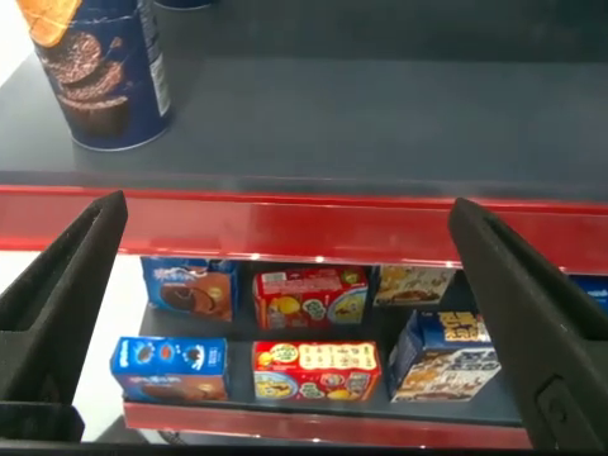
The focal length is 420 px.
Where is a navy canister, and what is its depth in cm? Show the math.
Position in the image: (103, 76)
Opposite edges: (48, 79), (162, 55)
Apparent size = √((162 − 48)² + (79 − 55)²) = 116 px
Real size ≈ 6.1 cm
Depth = focal length × real size / apparent size = 420 × 6.1 / 116 = 22.1 cm
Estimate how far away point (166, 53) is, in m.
0.317
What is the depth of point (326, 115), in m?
0.262
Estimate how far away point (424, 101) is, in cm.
27.2
